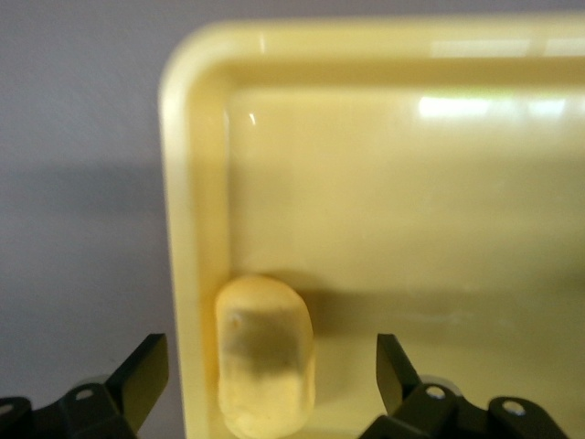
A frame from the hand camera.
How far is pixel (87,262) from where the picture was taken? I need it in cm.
Approx. 23.8 centimeters
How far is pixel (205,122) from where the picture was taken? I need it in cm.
Approx. 19.6 centimeters
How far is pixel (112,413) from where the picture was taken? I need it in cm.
Approx. 9.3 centimeters
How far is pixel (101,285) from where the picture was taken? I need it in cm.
Approx. 24.1 centimeters
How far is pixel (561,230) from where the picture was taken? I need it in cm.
Approx. 19.6 centimeters
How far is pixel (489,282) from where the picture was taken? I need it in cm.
Approx. 20.8 centimeters
